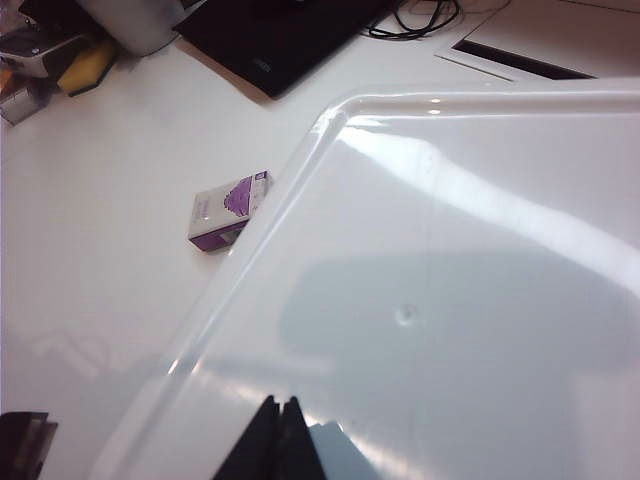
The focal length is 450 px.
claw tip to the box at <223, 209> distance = 30.9 centimeters.
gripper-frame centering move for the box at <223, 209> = Left 8.4 centimeters, down 10.0 centimeters.
